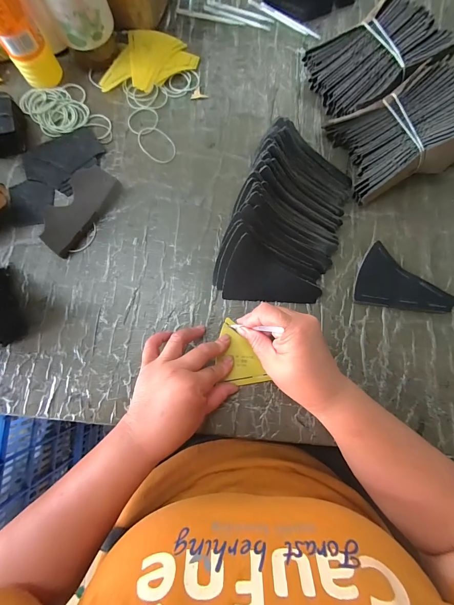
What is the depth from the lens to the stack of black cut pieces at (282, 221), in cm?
36.4
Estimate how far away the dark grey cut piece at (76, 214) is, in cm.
38.8
